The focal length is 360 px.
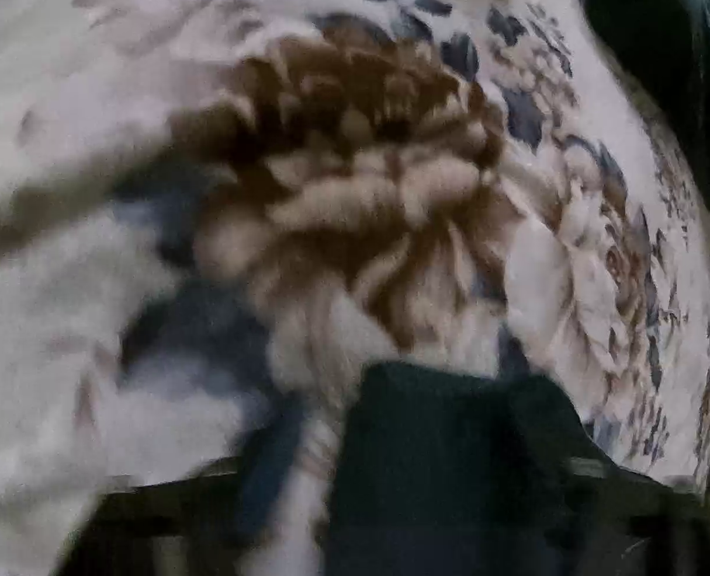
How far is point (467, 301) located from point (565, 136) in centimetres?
16.2

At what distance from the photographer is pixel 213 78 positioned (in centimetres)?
11.1

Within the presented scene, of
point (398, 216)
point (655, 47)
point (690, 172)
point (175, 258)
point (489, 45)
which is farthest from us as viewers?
point (690, 172)

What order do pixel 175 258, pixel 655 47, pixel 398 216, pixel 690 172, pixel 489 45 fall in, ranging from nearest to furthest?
pixel 175 258, pixel 398 216, pixel 489 45, pixel 655 47, pixel 690 172

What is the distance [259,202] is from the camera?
0.113 m

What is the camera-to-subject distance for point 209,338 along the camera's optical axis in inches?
4.01

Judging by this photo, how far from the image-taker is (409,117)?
14.3cm

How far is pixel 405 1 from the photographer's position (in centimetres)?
15.9

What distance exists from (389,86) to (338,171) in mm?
53

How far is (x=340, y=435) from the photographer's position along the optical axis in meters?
0.110

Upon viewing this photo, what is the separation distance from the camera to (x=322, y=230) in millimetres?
120

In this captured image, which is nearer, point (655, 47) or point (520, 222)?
point (520, 222)

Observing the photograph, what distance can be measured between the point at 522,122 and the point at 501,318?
125mm

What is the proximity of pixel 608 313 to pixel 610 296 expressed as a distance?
13 millimetres

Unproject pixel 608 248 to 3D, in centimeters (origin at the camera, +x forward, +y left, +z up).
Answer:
(20.1, -17.3, 2.9)

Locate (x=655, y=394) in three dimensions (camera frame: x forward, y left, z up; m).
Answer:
(0.212, -0.251, -0.090)

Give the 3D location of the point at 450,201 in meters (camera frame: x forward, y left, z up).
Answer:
(0.146, -0.040, 0.037)

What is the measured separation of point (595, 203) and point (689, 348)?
25.7cm

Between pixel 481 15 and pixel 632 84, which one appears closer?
pixel 481 15

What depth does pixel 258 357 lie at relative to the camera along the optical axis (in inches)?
4.21

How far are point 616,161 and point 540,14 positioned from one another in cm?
16.2

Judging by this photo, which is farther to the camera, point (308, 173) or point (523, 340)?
point (523, 340)

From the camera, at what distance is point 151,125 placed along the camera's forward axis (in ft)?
0.331
